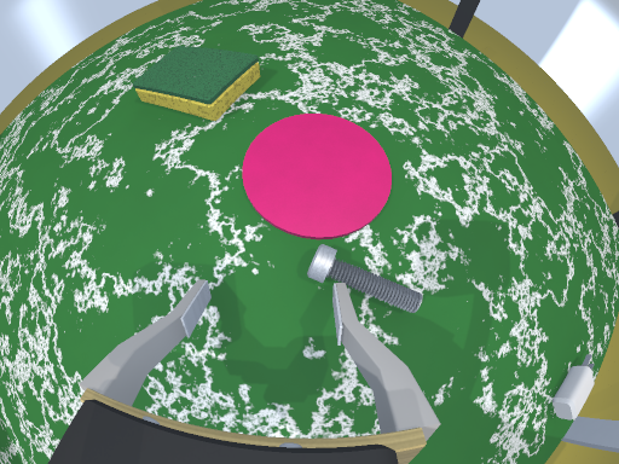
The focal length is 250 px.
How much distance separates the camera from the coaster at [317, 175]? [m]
Somewhere near 0.15 m.

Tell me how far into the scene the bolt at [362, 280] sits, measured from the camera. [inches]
Roughly 5 in from the viewpoint.

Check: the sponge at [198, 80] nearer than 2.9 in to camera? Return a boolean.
False

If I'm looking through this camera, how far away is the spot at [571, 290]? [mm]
I'd say 136 mm.

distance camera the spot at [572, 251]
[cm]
Roughly 15 cm.

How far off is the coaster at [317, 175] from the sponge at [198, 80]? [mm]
Just about 122 mm.

